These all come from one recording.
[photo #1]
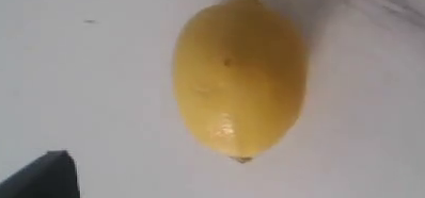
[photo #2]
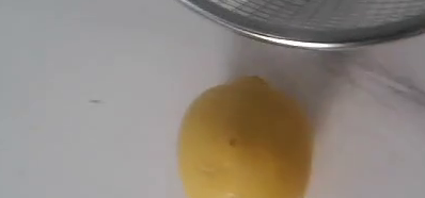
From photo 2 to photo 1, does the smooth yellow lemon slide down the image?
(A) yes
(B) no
(B)
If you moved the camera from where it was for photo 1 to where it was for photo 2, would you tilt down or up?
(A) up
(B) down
(A)
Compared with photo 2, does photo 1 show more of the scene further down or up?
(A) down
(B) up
(A)
